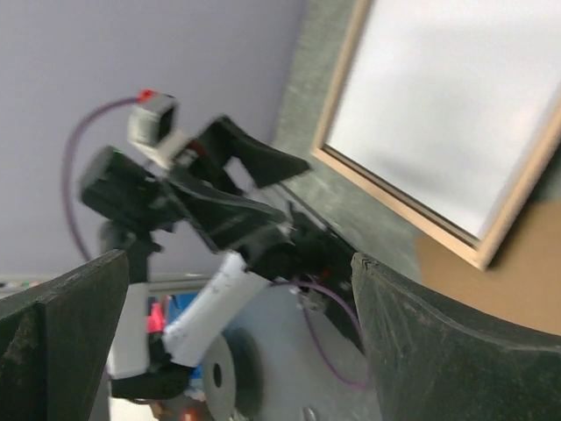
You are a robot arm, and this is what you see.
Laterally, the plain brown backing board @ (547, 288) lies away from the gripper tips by 27.4 cm right.
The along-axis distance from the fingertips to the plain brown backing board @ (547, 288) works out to 8.5 cm.
